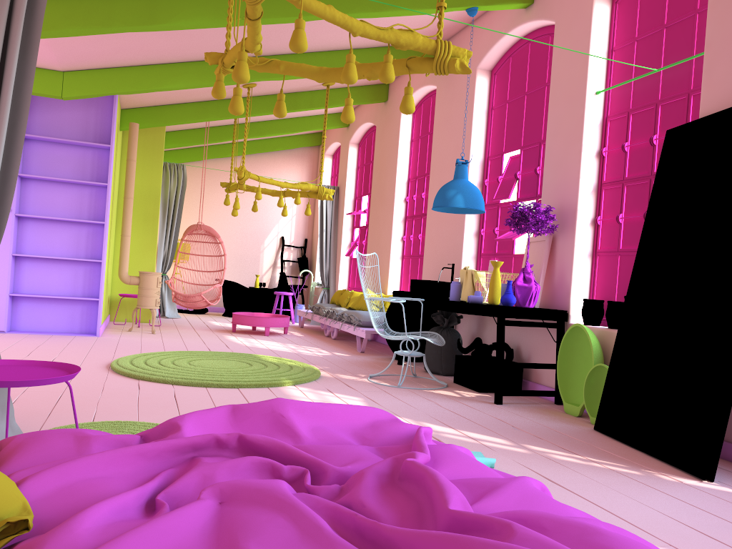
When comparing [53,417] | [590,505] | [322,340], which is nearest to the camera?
[590,505]

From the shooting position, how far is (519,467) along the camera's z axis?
11.2ft

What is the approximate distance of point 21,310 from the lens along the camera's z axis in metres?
7.67

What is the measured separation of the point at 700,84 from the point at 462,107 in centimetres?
338

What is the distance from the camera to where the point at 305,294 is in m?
14.2

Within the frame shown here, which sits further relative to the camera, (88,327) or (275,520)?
(88,327)

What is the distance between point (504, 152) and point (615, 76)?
5.80 feet

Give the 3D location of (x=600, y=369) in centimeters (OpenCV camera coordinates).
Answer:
(176, 66, 476)

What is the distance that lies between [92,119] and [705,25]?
22.0ft

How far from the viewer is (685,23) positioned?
4.80m

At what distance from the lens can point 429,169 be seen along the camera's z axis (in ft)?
29.6

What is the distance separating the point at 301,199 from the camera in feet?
46.2

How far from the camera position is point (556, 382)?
5.47m

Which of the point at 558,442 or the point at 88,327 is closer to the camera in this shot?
the point at 558,442

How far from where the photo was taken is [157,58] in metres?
6.93

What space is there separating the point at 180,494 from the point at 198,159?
12334 millimetres

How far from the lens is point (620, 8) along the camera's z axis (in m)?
5.49

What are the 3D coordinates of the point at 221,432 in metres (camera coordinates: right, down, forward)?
(-0.48, 0.51, 2.13)

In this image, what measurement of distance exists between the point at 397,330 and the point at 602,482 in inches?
171

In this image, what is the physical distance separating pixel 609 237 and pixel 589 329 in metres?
0.94

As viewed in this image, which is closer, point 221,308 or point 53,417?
point 53,417

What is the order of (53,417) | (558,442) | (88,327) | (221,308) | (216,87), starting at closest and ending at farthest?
(53,417)
(558,442)
(216,87)
(88,327)
(221,308)

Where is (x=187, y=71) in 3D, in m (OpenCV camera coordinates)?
(-2.04, -2.40, 7.24)
